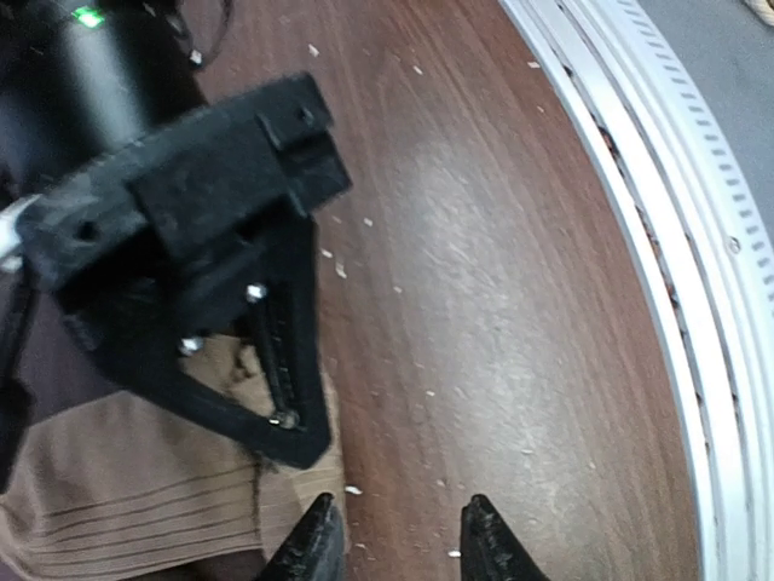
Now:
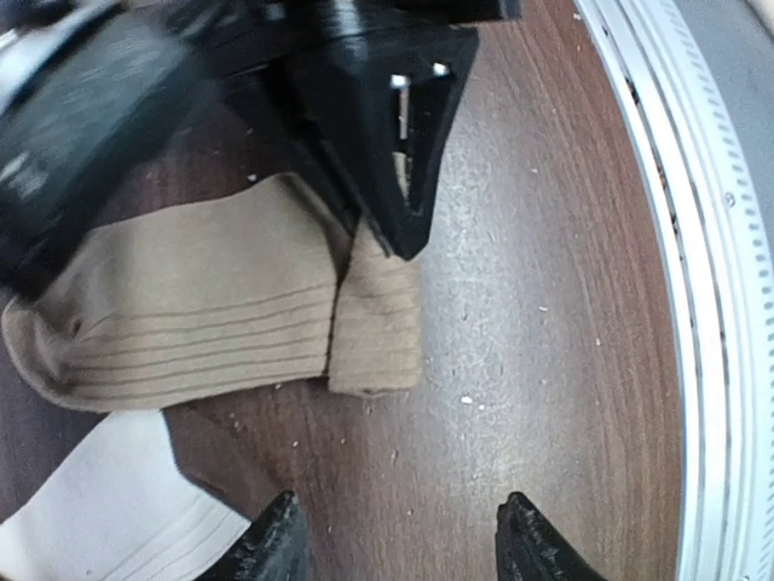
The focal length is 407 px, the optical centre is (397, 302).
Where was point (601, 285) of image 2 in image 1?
[592, 403]
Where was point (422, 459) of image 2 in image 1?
out of view
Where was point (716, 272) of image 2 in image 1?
[724, 336]
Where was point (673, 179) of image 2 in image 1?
[667, 244]
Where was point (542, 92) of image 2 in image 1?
[503, 187]
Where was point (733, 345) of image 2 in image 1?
[748, 407]
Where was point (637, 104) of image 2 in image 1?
[617, 161]
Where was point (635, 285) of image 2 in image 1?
[631, 389]
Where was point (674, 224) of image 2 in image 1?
[672, 300]
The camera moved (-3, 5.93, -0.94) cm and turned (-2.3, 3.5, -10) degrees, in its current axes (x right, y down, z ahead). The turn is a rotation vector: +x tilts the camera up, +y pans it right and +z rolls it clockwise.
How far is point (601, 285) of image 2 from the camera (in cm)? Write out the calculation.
Same point in image 1: (592, 403)
Lens distortion: too large to triangulate
Depth by eye ~ 17.7 cm
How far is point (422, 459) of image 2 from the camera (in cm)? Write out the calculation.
Same point in image 1: out of view, so can't triangulate
Depth by eye ~ 15.1 cm
